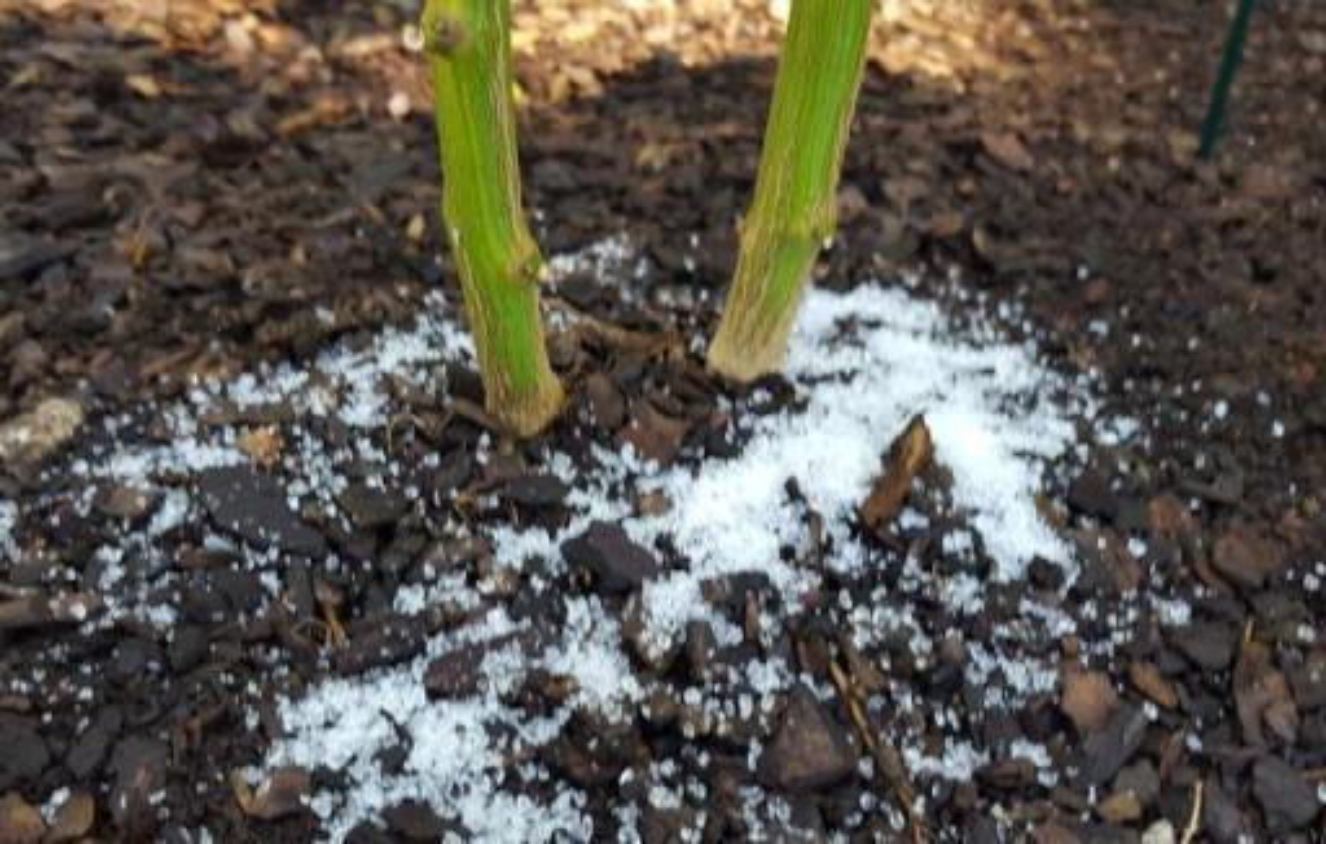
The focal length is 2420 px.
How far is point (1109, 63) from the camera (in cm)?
77.6
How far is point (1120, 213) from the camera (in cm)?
68.8
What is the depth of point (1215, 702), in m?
0.547
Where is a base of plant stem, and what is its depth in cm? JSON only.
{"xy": [747, 355], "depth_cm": 59.8}
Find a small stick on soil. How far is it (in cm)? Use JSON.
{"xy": [897, 475], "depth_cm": 57.3}
